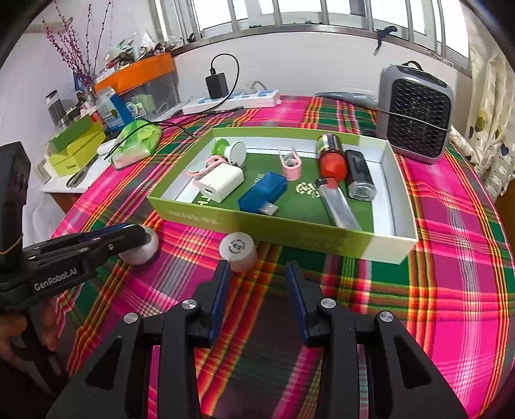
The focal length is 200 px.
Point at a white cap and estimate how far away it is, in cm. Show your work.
Location: (237, 248)
Endpoints: (232, 233), (244, 271)
Apparent span = √((244 - 232)² + (271 - 233)²) = 40 px
Actual span ≈ 3.1 cm
Distance from the camera = focal length × actual span / apparent span = 200 × 3.1 / 40 = 15.5 cm
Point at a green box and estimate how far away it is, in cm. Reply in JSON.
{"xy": [367, 246], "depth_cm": 12.6}
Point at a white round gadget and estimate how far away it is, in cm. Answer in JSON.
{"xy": [140, 255], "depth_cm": 15.6}
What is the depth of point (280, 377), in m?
0.095
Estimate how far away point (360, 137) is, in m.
0.199
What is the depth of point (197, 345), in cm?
6.6
